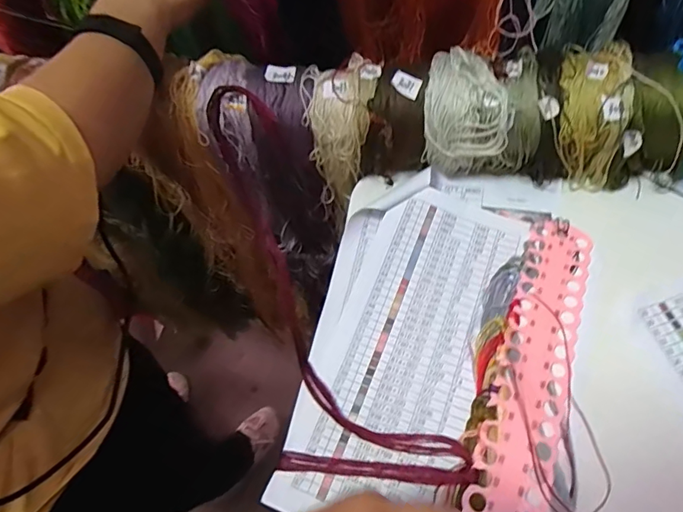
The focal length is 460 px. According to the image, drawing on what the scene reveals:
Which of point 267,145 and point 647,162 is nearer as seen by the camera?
point 647,162

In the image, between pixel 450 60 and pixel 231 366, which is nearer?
pixel 450 60

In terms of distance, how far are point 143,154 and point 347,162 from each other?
21.0 centimetres

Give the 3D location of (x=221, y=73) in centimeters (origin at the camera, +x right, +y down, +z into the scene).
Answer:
(-11.4, -18.1, 47.0)

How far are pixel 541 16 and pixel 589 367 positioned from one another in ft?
1.238

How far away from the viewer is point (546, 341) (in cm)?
36.4

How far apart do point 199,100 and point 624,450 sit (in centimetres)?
47.6

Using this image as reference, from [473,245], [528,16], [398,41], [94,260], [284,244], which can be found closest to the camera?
[473,245]

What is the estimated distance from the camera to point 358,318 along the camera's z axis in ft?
1.351

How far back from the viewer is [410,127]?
428 mm

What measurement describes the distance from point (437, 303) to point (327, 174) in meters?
0.190

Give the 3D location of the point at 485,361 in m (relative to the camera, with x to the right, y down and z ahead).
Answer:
(0.119, 0.086, 0.368)

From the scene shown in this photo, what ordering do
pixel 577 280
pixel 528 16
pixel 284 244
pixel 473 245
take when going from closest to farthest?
pixel 577 280 → pixel 473 245 → pixel 528 16 → pixel 284 244

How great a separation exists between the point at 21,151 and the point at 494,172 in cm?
38.0

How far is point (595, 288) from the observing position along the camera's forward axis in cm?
38.0

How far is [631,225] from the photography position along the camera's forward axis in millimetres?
403

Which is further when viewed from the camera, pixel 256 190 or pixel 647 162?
pixel 256 190

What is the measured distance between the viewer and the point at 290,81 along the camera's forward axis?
451mm

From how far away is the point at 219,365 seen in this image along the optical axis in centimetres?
145.0

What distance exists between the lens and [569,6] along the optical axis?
18.03 inches

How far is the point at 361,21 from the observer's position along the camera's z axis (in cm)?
50.0

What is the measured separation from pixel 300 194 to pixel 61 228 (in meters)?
0.230

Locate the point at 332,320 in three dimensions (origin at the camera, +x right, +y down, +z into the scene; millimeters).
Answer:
(-5, 56, 418)
